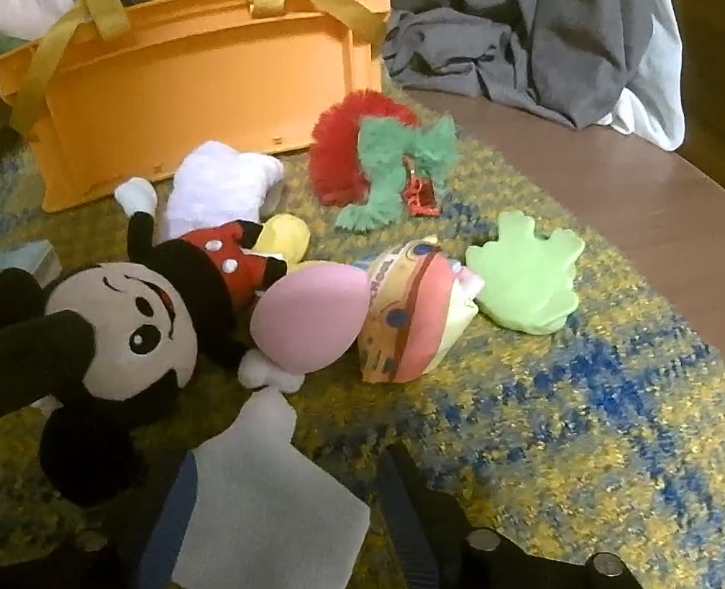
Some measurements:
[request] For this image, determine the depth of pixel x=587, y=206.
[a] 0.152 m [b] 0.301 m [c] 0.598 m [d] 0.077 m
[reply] [b] 0.301 m
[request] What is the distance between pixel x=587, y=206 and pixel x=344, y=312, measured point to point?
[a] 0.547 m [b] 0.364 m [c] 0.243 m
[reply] [c] 0.243 m
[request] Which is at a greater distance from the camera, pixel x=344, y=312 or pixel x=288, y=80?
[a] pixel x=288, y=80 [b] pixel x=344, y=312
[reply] [a] pixel x=288, y=80
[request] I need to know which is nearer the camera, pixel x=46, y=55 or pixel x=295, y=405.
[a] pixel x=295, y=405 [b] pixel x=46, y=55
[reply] [a] pixel x=295, y=405
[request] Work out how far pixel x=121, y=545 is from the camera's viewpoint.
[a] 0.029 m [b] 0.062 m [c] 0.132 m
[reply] [b] 0.062 m
